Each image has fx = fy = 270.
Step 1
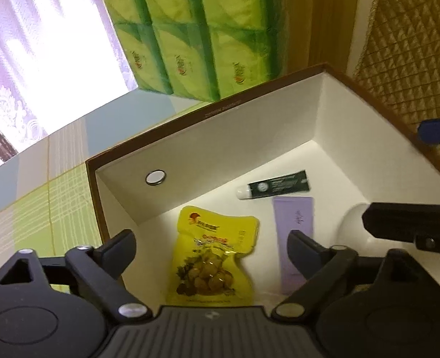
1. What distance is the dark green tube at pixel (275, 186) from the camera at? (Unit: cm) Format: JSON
{"result_cm": 29}
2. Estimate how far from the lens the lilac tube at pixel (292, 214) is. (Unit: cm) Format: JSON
{"result_cm": 27}
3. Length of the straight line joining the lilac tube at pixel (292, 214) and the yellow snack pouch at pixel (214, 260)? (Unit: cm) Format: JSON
{"result_cm": 9}
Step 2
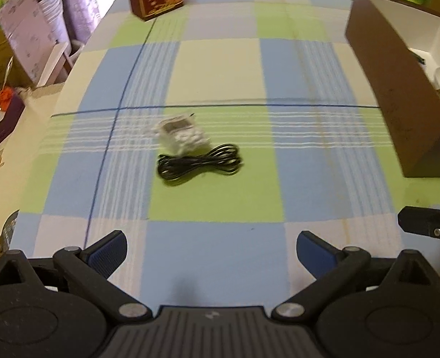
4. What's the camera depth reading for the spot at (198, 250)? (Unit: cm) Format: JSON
{"result_cm": 27}
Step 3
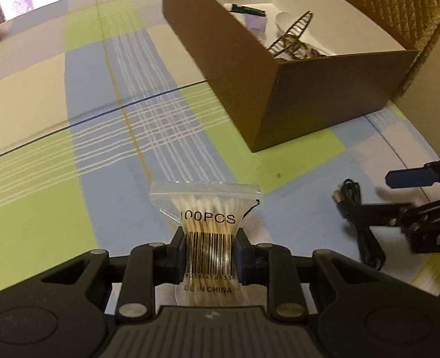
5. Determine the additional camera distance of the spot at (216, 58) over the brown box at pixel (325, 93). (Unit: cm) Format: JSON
{"result_cm": 4}
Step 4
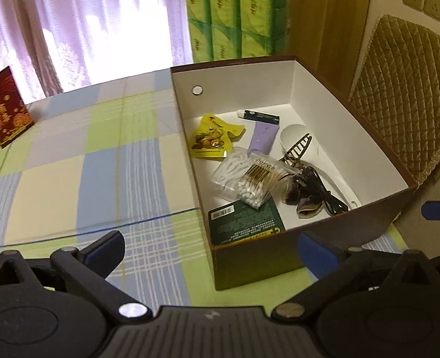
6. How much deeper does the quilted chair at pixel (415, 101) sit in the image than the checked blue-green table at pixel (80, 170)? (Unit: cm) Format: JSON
{"result_cm": 17}
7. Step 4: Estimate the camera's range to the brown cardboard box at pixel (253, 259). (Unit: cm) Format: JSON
{"result_cm": 25}
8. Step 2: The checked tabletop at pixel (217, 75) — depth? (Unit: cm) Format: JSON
{"result_cm": 40}
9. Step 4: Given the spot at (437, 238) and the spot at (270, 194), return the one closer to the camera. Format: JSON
{"result": "spot at (270, 194)"}
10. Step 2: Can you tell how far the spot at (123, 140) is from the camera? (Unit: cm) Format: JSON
{"result_cm": 34}
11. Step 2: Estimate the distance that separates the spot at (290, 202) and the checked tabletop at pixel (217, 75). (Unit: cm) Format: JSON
{"result_cm": 23}
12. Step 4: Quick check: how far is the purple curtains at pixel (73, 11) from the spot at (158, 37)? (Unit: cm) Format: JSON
{"result_cm": 51}
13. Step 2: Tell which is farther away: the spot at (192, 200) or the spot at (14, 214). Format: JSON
{"result": "spot at (14, 214)"}
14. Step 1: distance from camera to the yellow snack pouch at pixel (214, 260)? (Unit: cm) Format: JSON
{"result_cm": 24}
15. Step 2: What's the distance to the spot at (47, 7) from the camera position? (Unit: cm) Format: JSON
{"result_cm": 94}
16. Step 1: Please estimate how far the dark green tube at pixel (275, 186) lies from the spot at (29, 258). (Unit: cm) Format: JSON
{"result_cm": 25}
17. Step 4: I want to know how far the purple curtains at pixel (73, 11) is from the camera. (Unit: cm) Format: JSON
{"result_cm": 107}
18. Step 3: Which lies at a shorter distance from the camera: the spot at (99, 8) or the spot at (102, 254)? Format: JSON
{"result": "spot at (102, 254)"}
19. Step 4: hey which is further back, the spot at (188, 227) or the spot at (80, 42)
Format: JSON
{"result": "spot at (80, 42)"}
